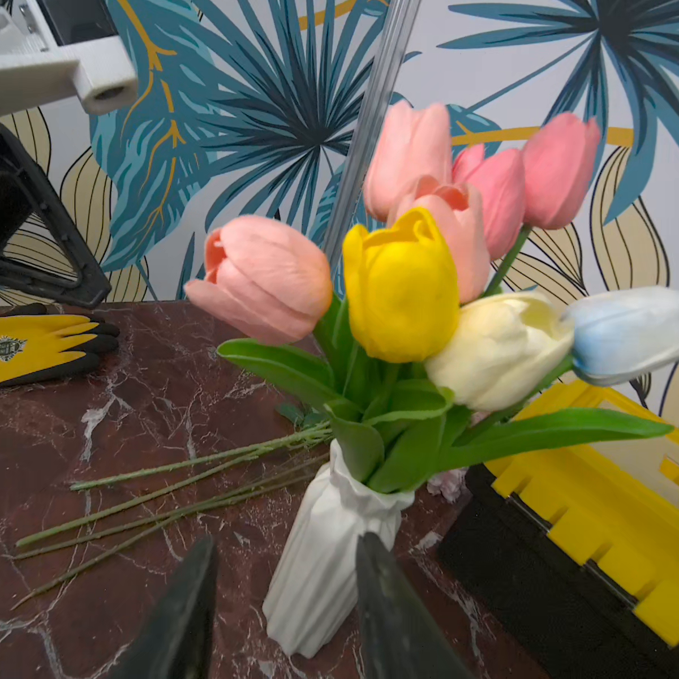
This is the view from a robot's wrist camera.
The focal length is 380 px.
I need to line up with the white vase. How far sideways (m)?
right by 0.016 m

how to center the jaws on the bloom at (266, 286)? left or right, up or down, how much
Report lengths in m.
left by 0.006 m; up by 0.051 m

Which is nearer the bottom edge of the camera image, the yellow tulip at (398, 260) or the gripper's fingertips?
the gripper's fingertips

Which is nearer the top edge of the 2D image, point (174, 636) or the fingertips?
the fingertips

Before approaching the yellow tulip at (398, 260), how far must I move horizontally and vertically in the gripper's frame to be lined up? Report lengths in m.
right by 0.029 m; up by 0.059 m

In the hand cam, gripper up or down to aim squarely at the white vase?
down

